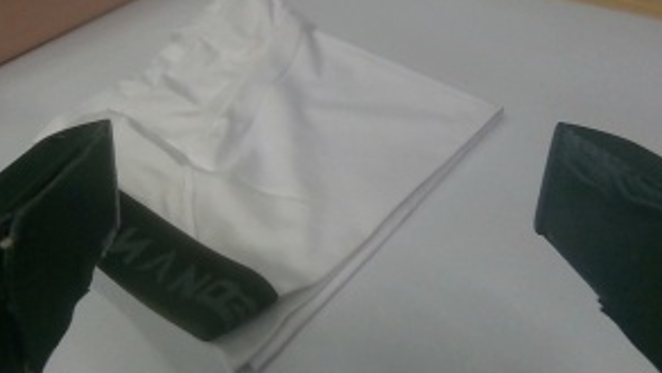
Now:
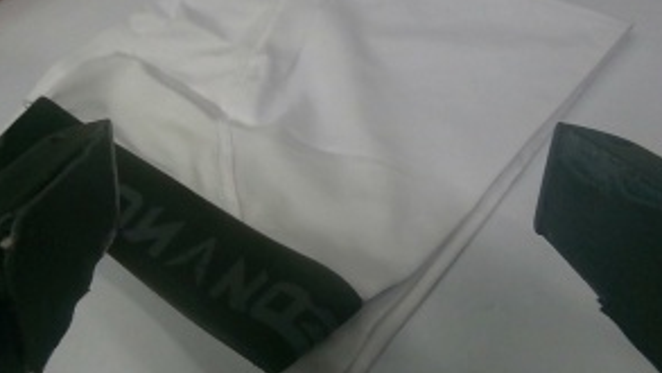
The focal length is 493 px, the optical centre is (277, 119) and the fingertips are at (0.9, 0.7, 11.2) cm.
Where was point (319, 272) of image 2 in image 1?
[249, 274]
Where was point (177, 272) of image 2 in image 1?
[143, 274]
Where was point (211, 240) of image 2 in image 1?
[172, 252]
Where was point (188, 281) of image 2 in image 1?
[151, 280]
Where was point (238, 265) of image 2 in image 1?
[190, 269]
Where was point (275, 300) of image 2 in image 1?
[214, 290]
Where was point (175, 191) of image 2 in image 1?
[146, 215]
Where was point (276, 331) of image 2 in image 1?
[212, 309]
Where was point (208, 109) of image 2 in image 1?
[178, 157]
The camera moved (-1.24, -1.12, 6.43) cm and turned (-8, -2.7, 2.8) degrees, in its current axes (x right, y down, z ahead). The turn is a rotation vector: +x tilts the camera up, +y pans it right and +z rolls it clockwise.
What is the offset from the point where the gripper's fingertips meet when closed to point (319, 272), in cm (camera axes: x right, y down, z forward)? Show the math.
Match in image 1: (249, 274)
Lens distortion: small
With the camera's turn undone = (249, 274) rotated by (8, 2.7, -2.8) degrees = (279, 202)
Parallax in y = 202 - 272 = -70 px
Pixels from centre = 202 - 119 = 83 px
Depth = (focal length * move down - pixels from centre * move ahead) / parallax = (493 * (-1.12) - 83 * 6.43) / (-70) = (-552.16 - 533.69) / (-70) = -1085.85 / (-70) = 15.5 cm
Right of the camera = (x - centre x) * depth / focal length = (319 - 277) * 15.5 / 493 = 1.3 cm
Down from the camera = (y - centre y) * depth / focal length = (272 - 119) * 15.5 / 493 = 4.8 cm
From the fingertips = (right, down, depth) - fingertips = (1.3, 4.8, 15.5) - (0.9, 0.7, 11.2) = (0.4, 4.1, 4.3) cm
Between the fingers? no
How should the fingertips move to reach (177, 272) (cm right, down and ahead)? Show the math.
Match in image 1: (143, 274)
Lens distortion: small
With the camera's turn undone = (143, 274) rotated by (8, 2.7, -2.8) degrees = (177, 205)
Parallax in y = 205 - 272 = -67 px
Pixels from centre = 205 - 119 = 86 px
Depth = (focal length * move down - pixels from centre * move ahead) / parallax = (493 * (-1.12) - 86 * 6.43) / (-67) = (-552.16 - 552.98) / (-67) = -1105.14 / (-67) = 16.5 cm
Right of the camera = (x - centre x) * depth / focal length = (177 - 277) * 16.5 / 493 = -3.3 cm
Down from the camera = (y - centre y) * depth / focal length = (272 - 119) * 16.5 / 493 = 5.1 cm
From the fingertips = (right, down, depth) - fingertips = (-3.3, 5.1, 16.5) - (0.9, 0.7, 11.2) = (-4.2, 4.4, 5.3) cm
Between the fingers? no
